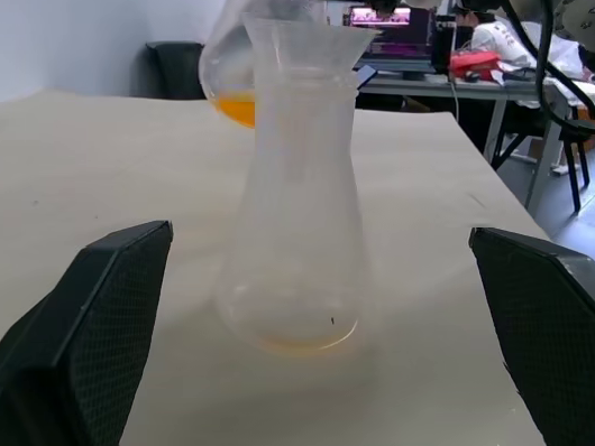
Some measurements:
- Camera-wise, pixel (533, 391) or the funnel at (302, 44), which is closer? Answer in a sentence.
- It's pixel (533, 391).
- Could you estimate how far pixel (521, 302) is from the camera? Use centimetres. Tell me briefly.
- Estimated at 8.2 centimeters.
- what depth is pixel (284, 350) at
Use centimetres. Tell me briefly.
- Somewhere near 20.9 centimeters.
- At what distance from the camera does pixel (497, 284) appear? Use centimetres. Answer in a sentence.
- The camera is 9.2 centimeters from pixel (497, 284).
